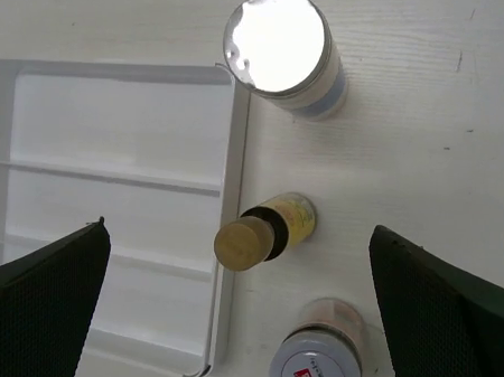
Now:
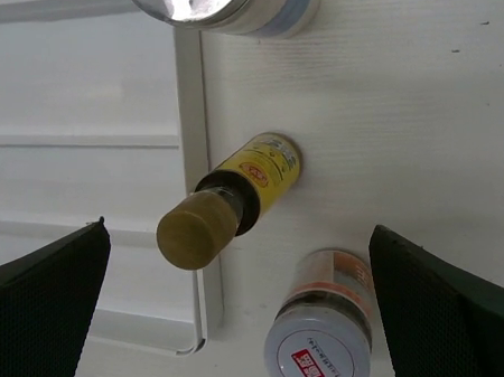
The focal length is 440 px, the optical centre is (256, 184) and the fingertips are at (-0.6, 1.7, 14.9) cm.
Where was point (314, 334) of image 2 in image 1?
[316, 356]
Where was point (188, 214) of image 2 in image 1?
[243, 226]
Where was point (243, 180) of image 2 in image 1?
[278, 216]
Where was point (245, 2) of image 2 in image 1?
[309, 84]
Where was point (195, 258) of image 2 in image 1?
[242, 261]
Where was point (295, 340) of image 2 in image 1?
[298, 360]
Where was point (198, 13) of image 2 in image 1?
[273, 88]
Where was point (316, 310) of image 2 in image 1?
[319, 336]
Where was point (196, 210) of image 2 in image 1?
[248, 225]
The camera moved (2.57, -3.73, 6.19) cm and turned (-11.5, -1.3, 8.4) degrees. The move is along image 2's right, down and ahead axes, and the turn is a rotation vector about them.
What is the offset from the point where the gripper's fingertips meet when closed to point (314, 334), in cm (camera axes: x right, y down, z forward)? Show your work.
Match in image 1: (316, 356)
Lens distortion: small
Corrected for the turn = (316, 356) rotated by (11.5, 1.3, -8.4) degrees = (340, 251)
Disparity in y = 251 - 334 = -83 px
Pixels from centre = 251 - 184 = 67 px
Depth = (focal length · move down - pixels from centre · move ahead) / disparity = (440 · (-3.73) - 67 · 6.19) / (-83) = (-1641.2 - 414.73) / (-83) = -2055.93 / (-83) = 24.8 cm
Right of the camera = (x - centre x) · depth / focal length = (314 - 256) · 24.8 / 440 = 3.3 cm
Down from the camera = (y - centre y) · depth / focal length = (334 - 184) · 24.8 / 440 = 8.5 cm
Offset = (right, down, depth) - fingertips = (3.3, 8.5, 24.8) - (-0.6, 1.7, 14.9) = (3.9, 6.8, 9.9) cm
Between the fingers? no
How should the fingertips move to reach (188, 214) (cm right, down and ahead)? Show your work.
Match in image 1: (243, 226)
Lens distortion: small
Corrected for the turn = (243, 226) rotated by (11.5, 1.3, -8.4) degrees = (253, 138)
Disparity in y = 138 - 214 = -76 px
Pixels from centre = 138 - 184 = -46 px
Depth = (focal length · move down - pixels from centre · move ahead) / disparity = (440 · (-3.73) - (-46) · 6.19) / (-76) = (-1641.2 - (-284.74)) / (-76) = -1356.46 / (-76) = 17.8 cm
Right of the camera = (x - centre x) · depth / focal length = (188 - 256) · 17.8 / 440 = -2.8 cm
Down from the camera = (y - centre y) · depth / focal length = (214 - 184) · 17.8 / 440 = 1.2 cm
Offset = (right, down, depth) - fingertips = (-2.8, 1.2, 17.8) - (-0.6, 1.7, 14.9) = (-2.2, -0.5, 2.9) cm
Between the fingers? no
